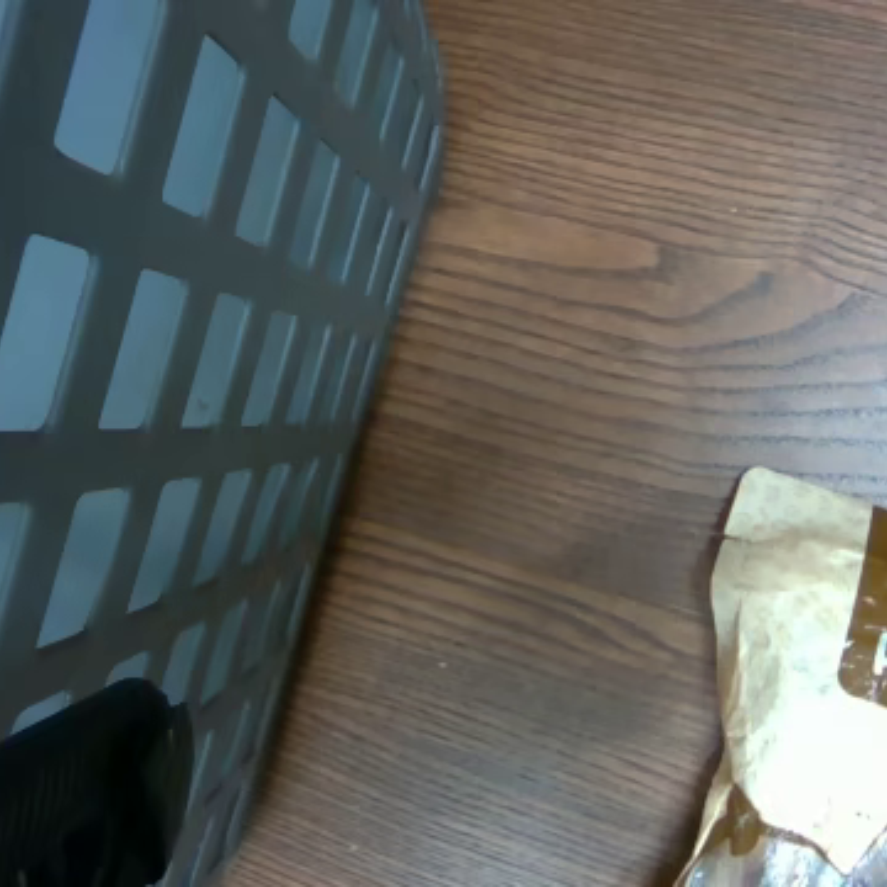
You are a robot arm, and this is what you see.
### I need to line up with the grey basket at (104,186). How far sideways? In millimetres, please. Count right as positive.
-65

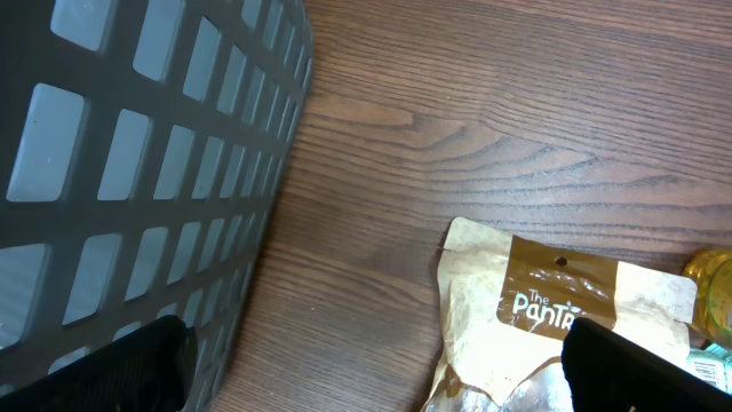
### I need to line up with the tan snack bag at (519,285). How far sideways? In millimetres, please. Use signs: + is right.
99

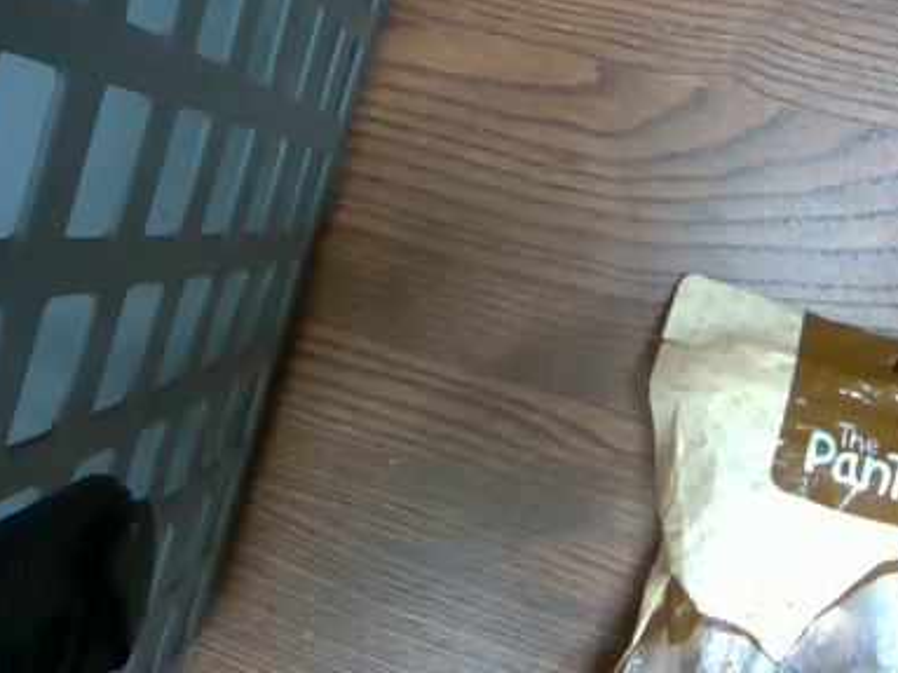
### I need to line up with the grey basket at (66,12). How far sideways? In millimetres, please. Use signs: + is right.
-64

